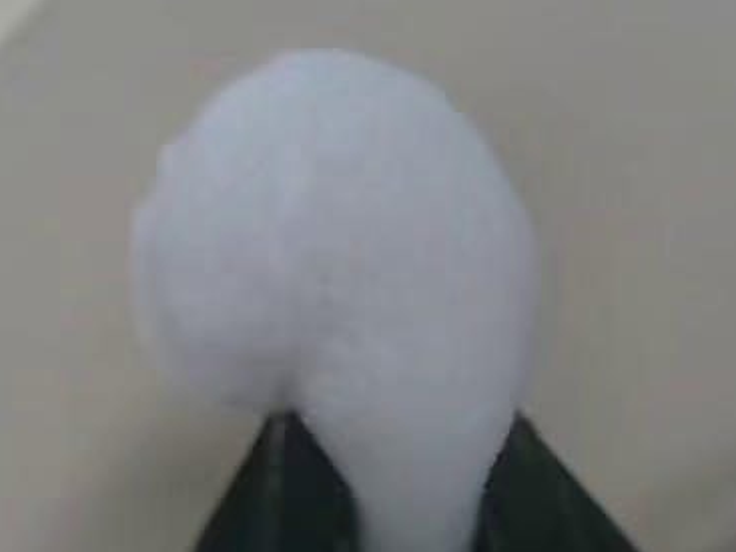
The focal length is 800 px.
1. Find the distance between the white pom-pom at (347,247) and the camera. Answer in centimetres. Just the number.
7.3
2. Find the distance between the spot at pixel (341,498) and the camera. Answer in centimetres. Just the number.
6.6
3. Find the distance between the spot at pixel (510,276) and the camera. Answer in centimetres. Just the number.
7.5
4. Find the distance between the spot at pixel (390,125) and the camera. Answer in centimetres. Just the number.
7.6
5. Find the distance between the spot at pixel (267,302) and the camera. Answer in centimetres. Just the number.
7.6
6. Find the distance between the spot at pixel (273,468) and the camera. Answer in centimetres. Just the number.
6.7
